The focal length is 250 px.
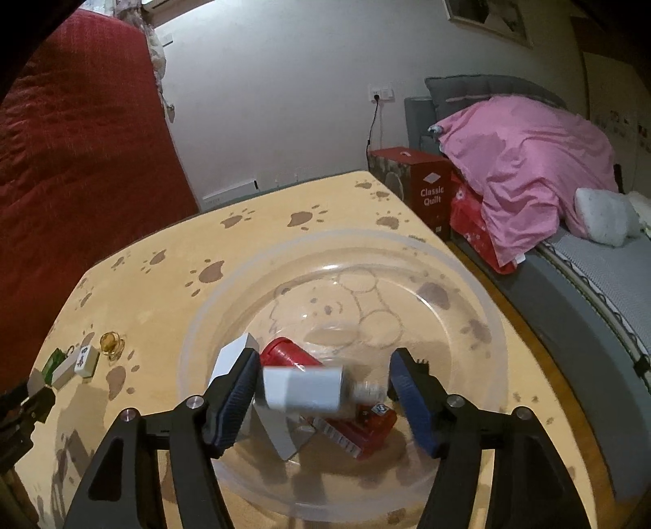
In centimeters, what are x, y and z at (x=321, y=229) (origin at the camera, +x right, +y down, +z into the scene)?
(-0.7, -7.4, 31.6)

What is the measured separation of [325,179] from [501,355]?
43.2 centimetres

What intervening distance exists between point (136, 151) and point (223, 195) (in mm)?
768

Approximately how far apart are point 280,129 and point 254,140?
184mm

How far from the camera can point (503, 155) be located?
0.748 meters

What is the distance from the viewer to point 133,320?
25.4 centimetres

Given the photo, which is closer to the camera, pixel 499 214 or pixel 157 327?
pixel 157 327

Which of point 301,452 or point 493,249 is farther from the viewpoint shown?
point 493,249

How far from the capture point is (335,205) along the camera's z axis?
0.361m

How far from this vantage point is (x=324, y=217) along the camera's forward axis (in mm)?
339

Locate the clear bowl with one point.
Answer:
(468, 285)

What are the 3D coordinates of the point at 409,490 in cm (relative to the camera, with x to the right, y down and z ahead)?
(3.7, 9.2, 8.1)

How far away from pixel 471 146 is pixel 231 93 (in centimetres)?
140.8

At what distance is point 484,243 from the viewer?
40.85 inches

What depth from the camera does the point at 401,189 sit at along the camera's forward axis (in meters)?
1.225

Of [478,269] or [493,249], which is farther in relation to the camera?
[478,269]

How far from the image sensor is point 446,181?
3.772 feet

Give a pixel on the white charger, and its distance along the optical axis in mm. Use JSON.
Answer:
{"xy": [301, 387], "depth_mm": 97}

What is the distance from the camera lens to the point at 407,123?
4.571 feet
